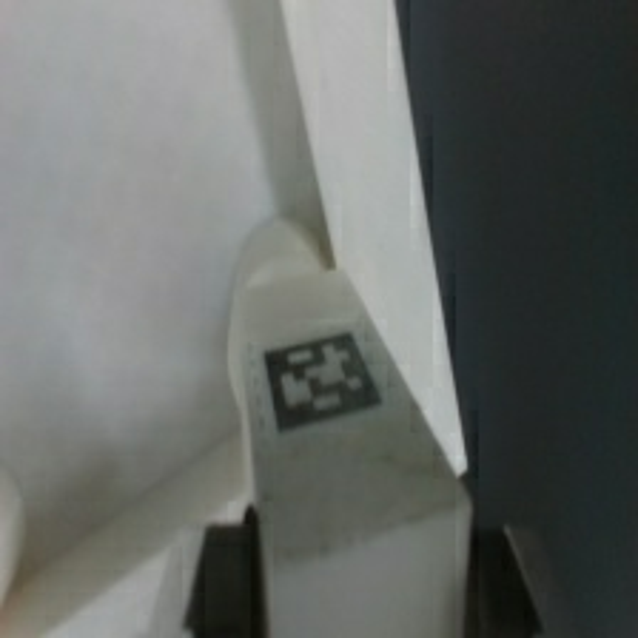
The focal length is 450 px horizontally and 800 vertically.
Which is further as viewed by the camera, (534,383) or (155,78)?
(534,383)

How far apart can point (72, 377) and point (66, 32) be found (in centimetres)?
6.3

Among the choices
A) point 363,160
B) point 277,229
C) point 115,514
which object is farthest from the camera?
point 115,514

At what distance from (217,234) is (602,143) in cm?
13.4

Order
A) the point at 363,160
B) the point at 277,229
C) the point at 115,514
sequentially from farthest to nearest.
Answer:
the point at 115,514, the point at 277,229, the point at 363,160

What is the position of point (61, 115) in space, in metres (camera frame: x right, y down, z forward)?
(-0.080, -0.034, 0.137)

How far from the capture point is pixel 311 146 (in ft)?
0.399

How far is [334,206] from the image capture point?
0.410ft

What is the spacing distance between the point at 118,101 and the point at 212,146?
1.12 inches

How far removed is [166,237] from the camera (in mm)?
148

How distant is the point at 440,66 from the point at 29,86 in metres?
0.126

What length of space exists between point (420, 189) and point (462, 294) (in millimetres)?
47

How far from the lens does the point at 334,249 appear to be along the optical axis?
12.8 cm

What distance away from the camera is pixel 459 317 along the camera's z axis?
0.543 feet

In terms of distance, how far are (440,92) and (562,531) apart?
0.119 metres

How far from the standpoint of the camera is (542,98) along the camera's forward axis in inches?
6.01

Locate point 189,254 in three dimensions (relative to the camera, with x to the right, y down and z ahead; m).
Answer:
(-0.045, -0.011, 0.150)

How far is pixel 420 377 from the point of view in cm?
13.8

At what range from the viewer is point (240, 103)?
142 mm

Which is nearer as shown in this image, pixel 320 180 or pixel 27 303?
pixel 320 180

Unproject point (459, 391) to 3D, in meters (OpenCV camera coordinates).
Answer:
(0.052, 0.017, 0.172)

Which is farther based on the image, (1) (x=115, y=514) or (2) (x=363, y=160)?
(1) (x=115, y=514)

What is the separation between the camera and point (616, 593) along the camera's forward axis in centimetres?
20.1
